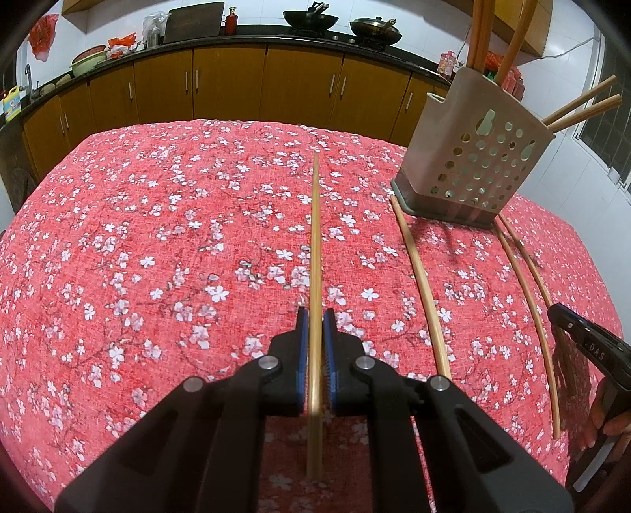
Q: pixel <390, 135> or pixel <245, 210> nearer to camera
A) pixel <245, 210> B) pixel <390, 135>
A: A)
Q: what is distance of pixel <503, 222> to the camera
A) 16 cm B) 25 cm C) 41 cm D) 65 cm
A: B)
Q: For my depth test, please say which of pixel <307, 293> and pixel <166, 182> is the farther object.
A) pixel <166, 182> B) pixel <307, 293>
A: A)
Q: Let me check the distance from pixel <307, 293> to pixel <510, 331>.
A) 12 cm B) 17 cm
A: B)
